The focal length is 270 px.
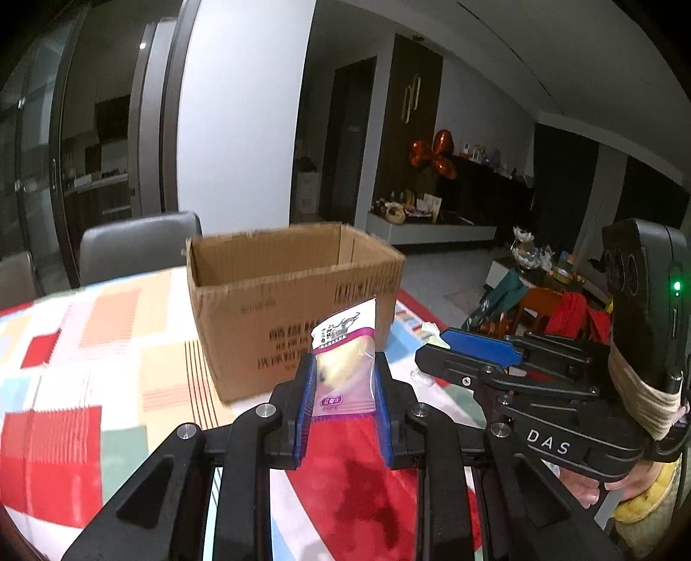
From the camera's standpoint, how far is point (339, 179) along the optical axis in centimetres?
301.1

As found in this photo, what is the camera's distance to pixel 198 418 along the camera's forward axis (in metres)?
0.243

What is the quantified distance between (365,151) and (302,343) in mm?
2640

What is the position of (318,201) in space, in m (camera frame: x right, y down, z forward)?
(-0.331, -1.268, 3.506)

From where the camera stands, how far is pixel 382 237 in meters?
2.382

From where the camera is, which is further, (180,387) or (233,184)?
(233,184)

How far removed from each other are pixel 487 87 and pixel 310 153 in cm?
262.9

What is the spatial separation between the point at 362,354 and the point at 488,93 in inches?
153.34

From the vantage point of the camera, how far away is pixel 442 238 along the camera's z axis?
8.706 feet

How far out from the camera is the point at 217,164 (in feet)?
3.434

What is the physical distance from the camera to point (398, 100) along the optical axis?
1953mm

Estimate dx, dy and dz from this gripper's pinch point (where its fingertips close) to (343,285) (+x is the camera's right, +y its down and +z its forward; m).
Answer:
(0.002, -0.043, 0.134)

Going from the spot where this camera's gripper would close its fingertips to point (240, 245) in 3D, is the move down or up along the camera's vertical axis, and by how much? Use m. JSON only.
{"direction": "up", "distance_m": 0.099}

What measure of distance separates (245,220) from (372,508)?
133.9 cm

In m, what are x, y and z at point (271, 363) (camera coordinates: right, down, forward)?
(-0.075, 0.074, 0.269)

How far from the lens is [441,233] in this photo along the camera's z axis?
2581mm

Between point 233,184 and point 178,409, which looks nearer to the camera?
point 178,409

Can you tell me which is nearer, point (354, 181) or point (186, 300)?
point (186, 300)

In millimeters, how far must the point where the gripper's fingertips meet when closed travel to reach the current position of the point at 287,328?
136

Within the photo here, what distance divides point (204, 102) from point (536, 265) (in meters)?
2.337

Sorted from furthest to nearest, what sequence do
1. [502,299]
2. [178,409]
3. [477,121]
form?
[477,121] → [502,299] → [178,409]

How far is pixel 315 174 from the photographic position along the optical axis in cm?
327.0

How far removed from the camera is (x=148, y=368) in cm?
28.3

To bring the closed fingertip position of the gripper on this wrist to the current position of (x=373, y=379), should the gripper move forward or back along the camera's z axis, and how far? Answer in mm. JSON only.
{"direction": "back", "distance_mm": 25}

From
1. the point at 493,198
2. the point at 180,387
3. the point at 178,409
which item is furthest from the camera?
the point at 493,198

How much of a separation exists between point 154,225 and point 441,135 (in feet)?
9.026

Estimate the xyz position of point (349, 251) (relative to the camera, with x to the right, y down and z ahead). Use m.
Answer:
(0.011, -0.063, 0.394)
